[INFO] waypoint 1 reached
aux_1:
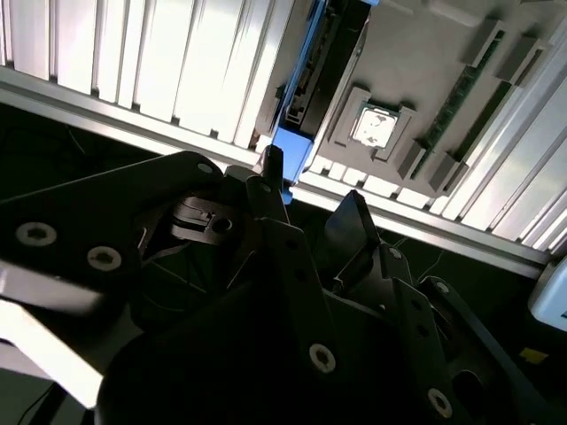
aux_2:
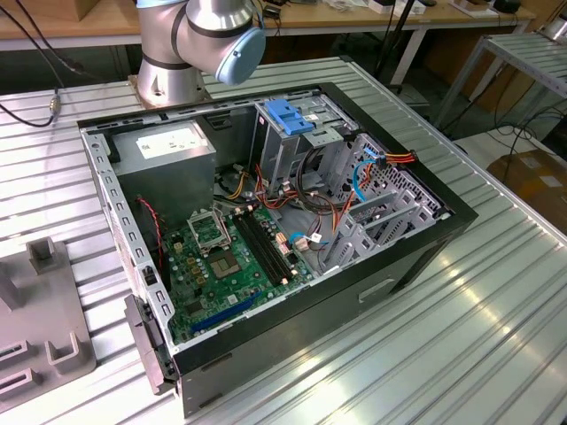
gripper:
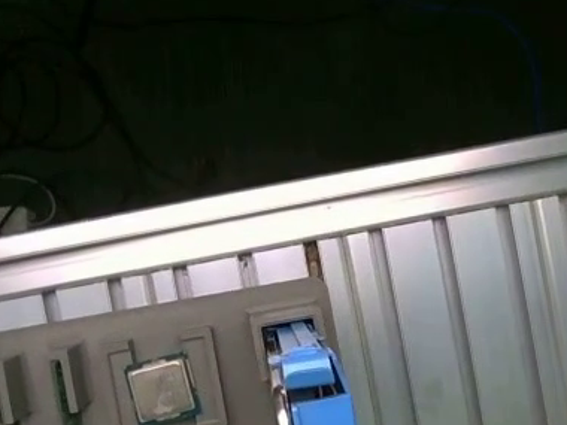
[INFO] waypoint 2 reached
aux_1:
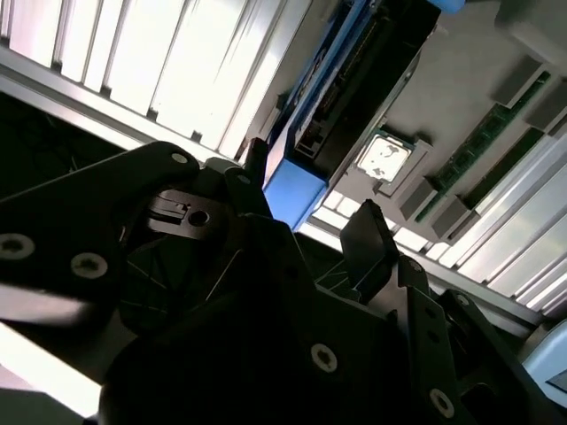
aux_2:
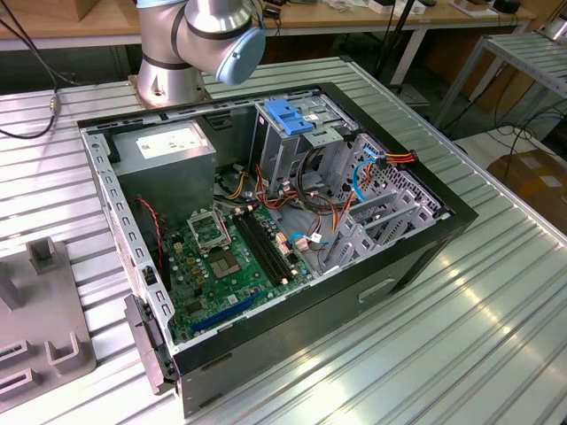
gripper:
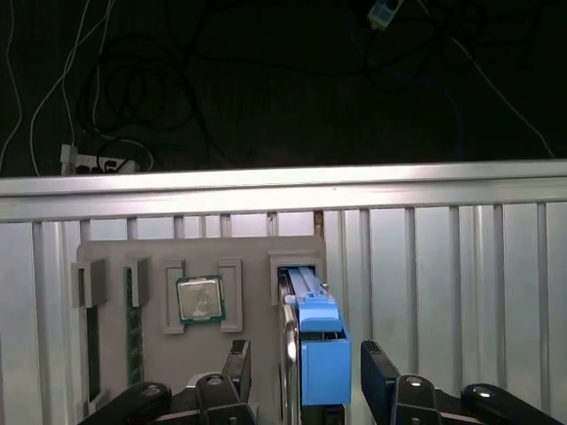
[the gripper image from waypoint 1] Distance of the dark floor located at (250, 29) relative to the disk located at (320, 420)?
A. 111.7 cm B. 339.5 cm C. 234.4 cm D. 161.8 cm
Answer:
A
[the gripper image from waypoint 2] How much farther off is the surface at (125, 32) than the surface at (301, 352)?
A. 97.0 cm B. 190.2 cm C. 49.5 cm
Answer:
A
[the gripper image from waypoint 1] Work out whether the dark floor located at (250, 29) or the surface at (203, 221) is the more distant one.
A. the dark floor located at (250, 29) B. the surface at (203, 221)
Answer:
A
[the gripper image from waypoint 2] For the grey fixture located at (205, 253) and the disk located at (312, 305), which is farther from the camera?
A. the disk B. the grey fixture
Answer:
B
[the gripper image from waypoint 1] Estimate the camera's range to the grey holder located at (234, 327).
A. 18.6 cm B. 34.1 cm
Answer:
B
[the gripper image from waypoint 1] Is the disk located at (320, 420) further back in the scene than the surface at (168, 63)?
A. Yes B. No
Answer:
B
